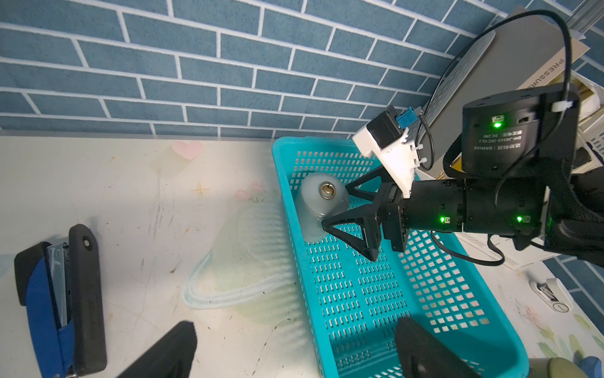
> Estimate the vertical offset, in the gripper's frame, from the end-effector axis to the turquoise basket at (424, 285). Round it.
Go 0.18 meters down.
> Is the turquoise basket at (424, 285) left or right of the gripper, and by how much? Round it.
0.21 meters to the right, approximately.
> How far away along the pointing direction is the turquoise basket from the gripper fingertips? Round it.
About 0.19 meters, forward only.
